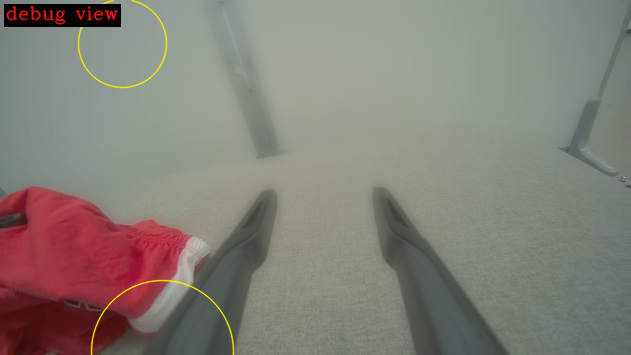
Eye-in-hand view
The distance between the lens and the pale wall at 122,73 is 62.2 cm.
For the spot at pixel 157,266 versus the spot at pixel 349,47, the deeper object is the spot at pixel 349,47.
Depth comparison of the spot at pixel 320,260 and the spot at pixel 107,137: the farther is the spot at pixel 107,137.
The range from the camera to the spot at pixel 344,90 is 66.3 cm.
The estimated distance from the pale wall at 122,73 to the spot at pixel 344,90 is 59.1 cm.
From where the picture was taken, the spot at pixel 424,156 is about 33.0 cm away.
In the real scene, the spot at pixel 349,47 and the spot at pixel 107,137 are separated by 75.3 cm, point to point.
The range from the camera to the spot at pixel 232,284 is 6.8 cm.
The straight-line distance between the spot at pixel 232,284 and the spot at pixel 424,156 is 31.8 cm.
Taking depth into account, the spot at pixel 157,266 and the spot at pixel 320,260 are 12.4 cm apart.
